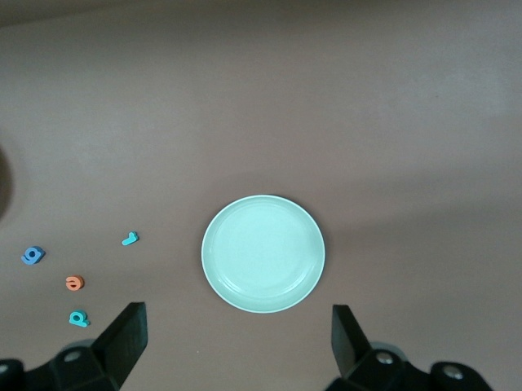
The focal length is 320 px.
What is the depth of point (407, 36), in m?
0.48
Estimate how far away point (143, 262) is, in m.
0.54
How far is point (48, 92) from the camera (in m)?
0.50
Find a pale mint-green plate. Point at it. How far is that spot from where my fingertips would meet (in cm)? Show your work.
Where the fingertips would meet: pixel (242, 311), depth ≈ 16.4 cm
Pale mint-green plate: pixel (263, 243), depth ≈ 52.4 cm
Ahead = object depth - fingertip depth = 52.4 - 16.4 = 36.0 cm
Right of the fingertips ≈ 1.2 cm
Down from the fingertips ≈ 1.8 cm
Distance = sqrt(ahead^2 + right^2 + down^2) = sqrt(36.0^2 + 1.2^2 + 1.8^2) = 36.1 cm
